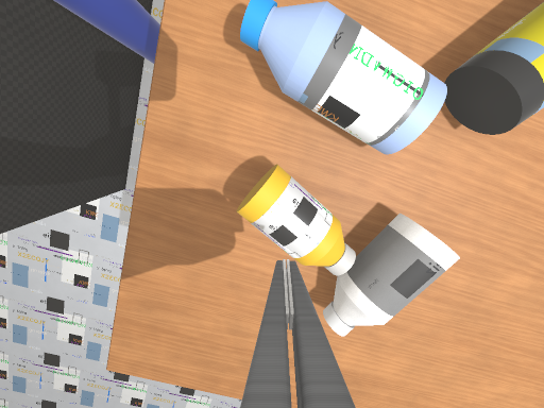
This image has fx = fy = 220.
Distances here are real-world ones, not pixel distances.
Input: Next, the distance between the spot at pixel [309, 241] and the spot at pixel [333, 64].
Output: roughly 12.2 cm
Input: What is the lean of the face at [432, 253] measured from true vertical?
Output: roughly 74 deg
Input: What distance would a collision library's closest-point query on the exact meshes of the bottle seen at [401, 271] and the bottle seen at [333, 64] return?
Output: roughly 5.9 cm
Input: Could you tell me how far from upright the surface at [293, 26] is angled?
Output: roughly 58 deg
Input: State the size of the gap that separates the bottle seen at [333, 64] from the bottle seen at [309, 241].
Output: roughly 4.9 cm
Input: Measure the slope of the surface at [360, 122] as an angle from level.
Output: roughly 54 deg
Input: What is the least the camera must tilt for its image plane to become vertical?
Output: roughly 73 deg
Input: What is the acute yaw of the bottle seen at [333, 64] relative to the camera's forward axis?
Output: roughly 60 deg
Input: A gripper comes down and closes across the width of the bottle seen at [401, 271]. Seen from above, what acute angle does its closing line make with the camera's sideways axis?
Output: roughly 40 deg
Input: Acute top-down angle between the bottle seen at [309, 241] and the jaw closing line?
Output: roughly 41 deg
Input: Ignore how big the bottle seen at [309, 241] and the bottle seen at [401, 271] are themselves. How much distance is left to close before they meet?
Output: roughly 1.0 cm
